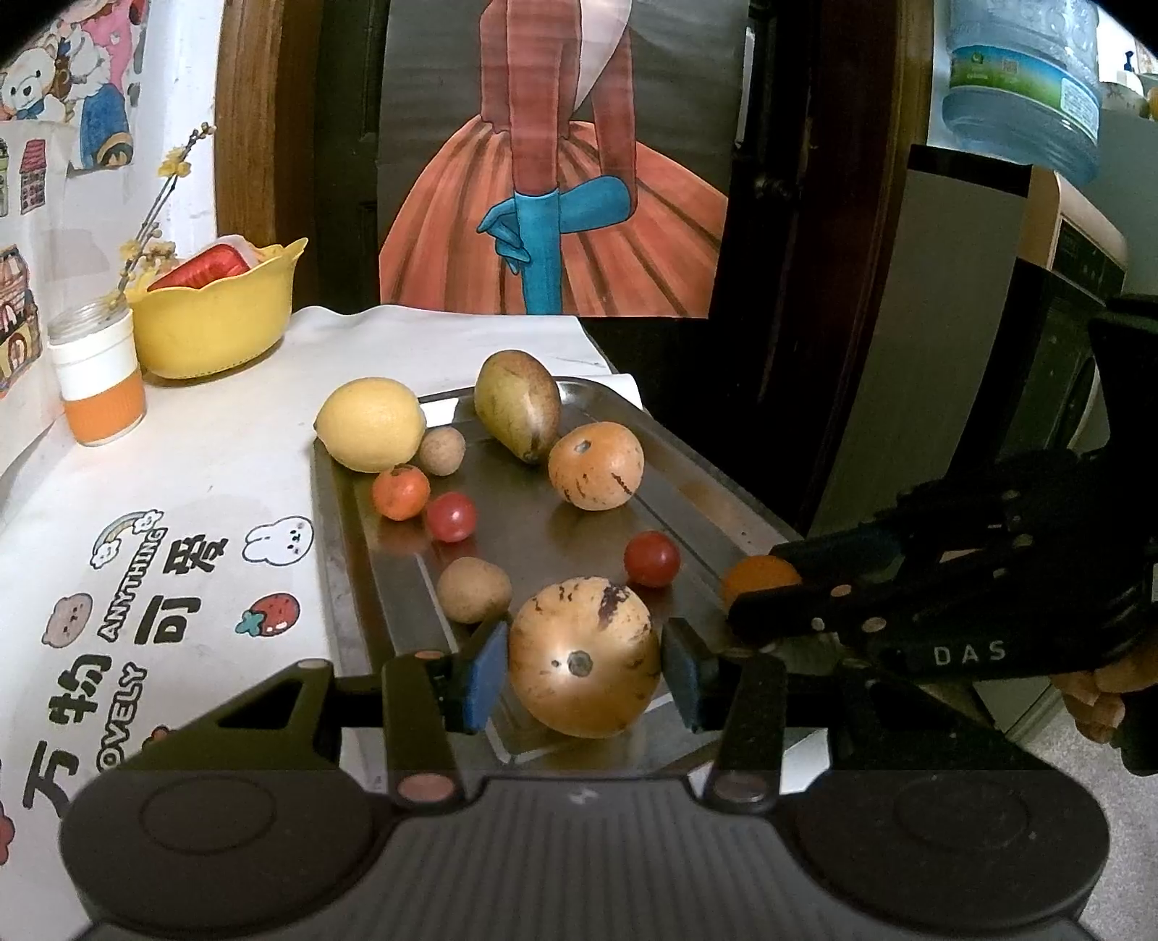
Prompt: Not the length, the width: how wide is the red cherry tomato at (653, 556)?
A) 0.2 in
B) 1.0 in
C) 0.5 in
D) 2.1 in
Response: B

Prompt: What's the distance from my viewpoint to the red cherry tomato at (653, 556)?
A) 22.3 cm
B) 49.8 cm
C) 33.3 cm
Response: A

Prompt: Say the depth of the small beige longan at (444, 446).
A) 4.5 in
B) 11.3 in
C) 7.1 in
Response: B

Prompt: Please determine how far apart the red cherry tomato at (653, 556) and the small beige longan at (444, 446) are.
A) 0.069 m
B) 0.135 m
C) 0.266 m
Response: B

